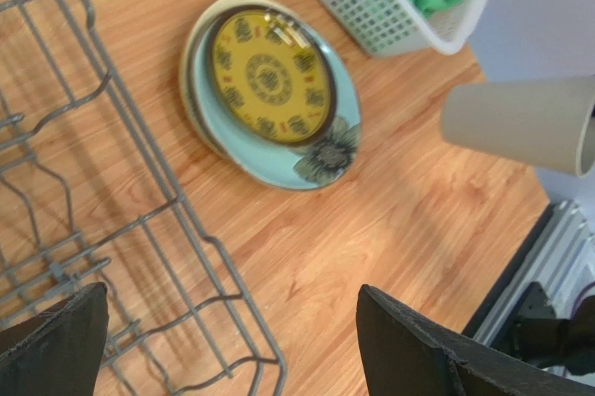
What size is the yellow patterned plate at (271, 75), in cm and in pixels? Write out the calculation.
Real span ≈ 15.0 cm
Edge pixels: (230, 10), (312, 141)
Apparent span = √((312 − 230)² + (141 − 10)²) = 155 px
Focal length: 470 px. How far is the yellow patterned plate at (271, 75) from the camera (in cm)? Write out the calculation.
Distance = focal length × real span ÷ apparent span = 470 × 15.0 ÷ 155 = 45.5 cm
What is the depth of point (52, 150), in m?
0.384
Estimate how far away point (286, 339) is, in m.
0.469
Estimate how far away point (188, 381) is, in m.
0.412
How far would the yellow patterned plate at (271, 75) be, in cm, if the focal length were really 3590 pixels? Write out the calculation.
Distance = focal length × real span ÷ apparent span = 3590 × 15.0 ÷ 155 = 347.4 cm
